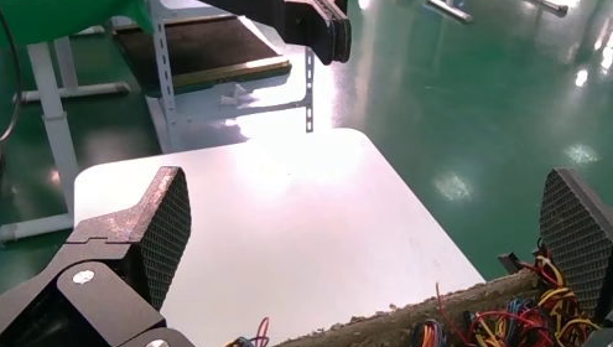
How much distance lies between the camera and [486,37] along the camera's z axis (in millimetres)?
2880

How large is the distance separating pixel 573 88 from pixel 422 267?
2.17 meters

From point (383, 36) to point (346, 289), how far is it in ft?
8.26

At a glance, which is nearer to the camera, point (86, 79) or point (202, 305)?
point (202, 305)

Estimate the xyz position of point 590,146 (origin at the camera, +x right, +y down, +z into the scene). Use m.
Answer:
(1.089, -0.102, 2.017)

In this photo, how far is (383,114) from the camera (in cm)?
222.8

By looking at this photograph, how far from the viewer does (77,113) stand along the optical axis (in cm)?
217.8

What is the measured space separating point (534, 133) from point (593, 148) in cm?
22.2

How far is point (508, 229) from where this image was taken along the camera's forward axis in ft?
5.42

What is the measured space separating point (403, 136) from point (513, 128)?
18.17 inches

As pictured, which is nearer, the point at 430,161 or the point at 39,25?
the point at 39,25

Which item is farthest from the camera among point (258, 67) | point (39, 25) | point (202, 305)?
point (258, 67)

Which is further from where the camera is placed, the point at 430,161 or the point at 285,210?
the point at 430,161

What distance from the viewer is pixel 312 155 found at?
773 millimetres

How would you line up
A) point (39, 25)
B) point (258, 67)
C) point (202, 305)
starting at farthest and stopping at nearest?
point (258, 67) > point (39, 25) > point (202, 305)

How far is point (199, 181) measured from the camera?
726 mm

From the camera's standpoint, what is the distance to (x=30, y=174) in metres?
1.81

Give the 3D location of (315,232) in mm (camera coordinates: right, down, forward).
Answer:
(11, 69, 647)

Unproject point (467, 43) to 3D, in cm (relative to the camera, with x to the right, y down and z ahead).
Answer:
(86.1, -69.2, 281.8)

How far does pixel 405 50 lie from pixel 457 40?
12.99 inches

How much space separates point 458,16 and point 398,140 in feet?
4.72

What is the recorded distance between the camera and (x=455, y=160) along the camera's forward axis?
1.96 m

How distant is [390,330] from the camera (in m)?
0.41
